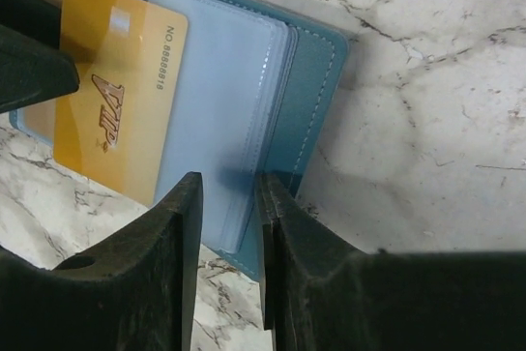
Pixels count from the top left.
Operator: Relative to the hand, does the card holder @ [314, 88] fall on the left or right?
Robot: Right.
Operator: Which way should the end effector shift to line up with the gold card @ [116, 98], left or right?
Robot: I'm going with left.
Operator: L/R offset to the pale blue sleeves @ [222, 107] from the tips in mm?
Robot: 2 mm to the left, more or less.
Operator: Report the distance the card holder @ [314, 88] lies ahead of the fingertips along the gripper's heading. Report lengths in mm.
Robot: Roughly 19 mm ahead of the tips.
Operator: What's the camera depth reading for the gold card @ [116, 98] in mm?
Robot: About 169 mm from the camera.
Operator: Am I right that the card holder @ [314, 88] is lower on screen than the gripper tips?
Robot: No.
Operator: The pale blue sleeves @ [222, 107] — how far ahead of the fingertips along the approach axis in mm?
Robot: That'd be 22 mm.
